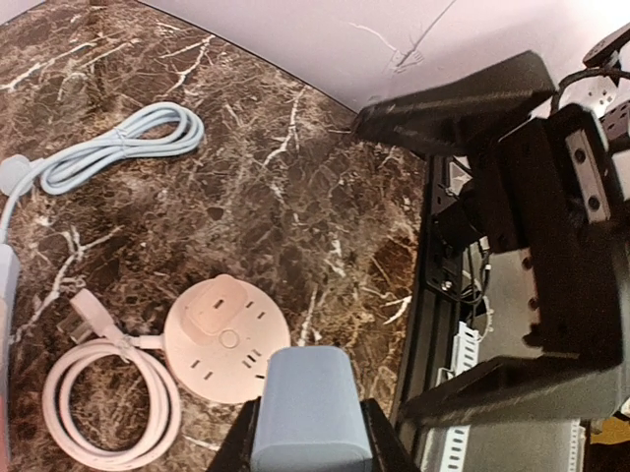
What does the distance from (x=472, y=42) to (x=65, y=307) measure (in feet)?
2.032

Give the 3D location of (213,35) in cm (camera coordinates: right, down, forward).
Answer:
(-15.0, -32.2, 46.0)

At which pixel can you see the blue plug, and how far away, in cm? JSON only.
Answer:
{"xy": [309, 404], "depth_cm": 7.4}

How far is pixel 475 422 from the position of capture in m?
0.083

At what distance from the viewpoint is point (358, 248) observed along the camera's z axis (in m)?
0.385

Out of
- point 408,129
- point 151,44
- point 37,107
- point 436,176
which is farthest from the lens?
point 436,176

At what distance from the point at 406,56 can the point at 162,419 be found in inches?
22.76

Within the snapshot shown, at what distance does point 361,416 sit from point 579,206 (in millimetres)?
116

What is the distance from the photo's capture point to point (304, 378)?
85 mm

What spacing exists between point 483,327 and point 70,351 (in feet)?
1.576

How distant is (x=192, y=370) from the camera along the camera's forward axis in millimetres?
223

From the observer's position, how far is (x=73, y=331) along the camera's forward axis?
21.5 centimetres

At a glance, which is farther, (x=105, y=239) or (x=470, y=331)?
(x=470, y=331)

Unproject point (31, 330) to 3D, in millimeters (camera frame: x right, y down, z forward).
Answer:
(-217, 74, 198)

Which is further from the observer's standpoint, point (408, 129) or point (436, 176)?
point (436, 176)

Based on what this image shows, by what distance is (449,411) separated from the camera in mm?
87

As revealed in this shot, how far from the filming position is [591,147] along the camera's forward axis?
0.099 m

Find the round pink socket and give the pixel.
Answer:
(220,339)

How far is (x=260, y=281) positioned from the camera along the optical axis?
1.024 ft
